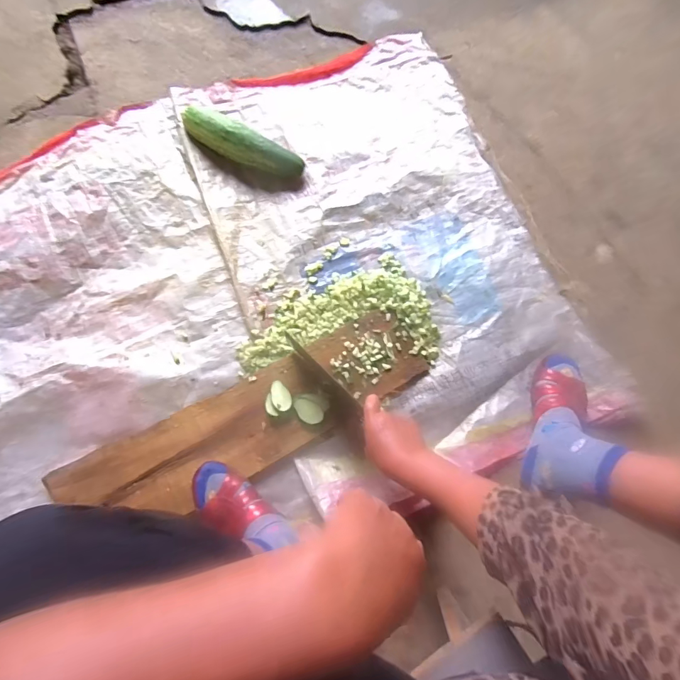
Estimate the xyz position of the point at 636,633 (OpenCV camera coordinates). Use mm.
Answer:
(187, 185, 254)

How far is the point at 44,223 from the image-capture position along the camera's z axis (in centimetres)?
76.5

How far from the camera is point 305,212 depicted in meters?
0.780

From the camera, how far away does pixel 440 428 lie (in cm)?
68.6

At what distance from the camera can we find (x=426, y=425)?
0.686 m

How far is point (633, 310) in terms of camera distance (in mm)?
769

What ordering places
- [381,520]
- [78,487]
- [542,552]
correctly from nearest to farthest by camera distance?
[381,520], [542,552], [78,487]

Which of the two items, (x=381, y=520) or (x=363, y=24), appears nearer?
(x=381, y=520)

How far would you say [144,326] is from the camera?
729mm

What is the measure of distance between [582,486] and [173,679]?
538 mm

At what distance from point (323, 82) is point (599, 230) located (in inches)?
25.82

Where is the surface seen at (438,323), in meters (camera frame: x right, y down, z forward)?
(0.181, -0.029, 0.737)

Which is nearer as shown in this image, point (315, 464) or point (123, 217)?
point (315, 464)

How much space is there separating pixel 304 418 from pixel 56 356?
0.452 meters

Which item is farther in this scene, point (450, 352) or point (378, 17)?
point (378, 17)

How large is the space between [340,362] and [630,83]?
931 millimetres

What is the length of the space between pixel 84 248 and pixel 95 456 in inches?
15.35

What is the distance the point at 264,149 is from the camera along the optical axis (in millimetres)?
761

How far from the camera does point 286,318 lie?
0.727 m

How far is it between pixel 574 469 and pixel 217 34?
1136 millimetres

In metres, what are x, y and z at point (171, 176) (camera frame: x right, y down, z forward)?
(-0.330, -0.322, 0.791)

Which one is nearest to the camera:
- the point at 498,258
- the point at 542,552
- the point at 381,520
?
the point at 381,520

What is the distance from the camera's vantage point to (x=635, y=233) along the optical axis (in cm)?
77.5
